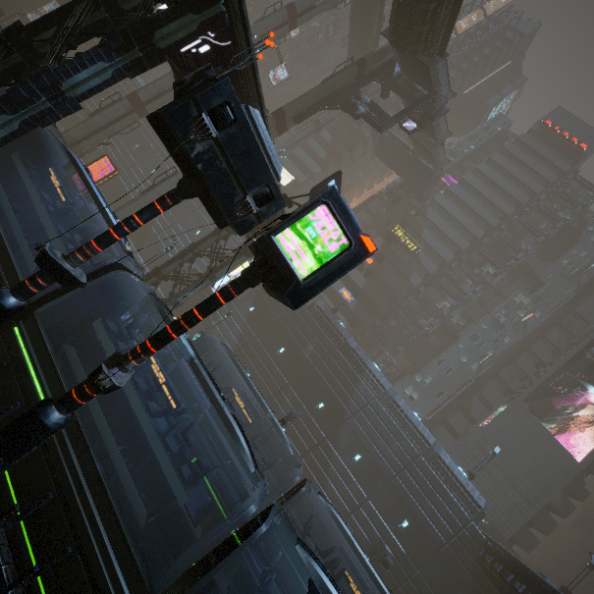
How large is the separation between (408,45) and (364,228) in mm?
27338

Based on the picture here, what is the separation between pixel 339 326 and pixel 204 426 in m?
21.4

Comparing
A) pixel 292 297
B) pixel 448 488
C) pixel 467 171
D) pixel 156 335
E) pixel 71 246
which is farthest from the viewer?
pixel 467 171

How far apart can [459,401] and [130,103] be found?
51202mm

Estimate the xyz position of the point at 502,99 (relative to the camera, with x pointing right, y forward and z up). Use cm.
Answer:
(4043, 6195, 3888)

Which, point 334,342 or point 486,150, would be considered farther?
point 486,150

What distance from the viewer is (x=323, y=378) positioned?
103ft

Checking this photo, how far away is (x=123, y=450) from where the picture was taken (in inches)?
376

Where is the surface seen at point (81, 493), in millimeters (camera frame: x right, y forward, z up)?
(-5197, 7552, -4724)

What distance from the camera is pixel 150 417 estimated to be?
9310mm

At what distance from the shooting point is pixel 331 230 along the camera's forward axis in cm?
442

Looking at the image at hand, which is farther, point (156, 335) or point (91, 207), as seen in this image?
point (91, 207)

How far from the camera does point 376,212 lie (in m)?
49.8

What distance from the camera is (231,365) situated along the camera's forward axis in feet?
107

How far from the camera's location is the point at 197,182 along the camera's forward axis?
6105 millimetres

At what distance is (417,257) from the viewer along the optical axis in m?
45.1

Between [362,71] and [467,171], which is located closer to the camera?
[362,71]

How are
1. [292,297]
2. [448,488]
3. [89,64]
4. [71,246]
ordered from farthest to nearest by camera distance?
[448,488] → [71,246] → [89,64] → [292,297]

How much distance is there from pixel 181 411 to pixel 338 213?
26.7ft

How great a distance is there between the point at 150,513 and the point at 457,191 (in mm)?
53223

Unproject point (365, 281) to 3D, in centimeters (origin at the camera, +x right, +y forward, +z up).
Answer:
(970, 4452, 222)

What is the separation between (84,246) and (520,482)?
1899 inches

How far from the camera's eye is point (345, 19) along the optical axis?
70.0m
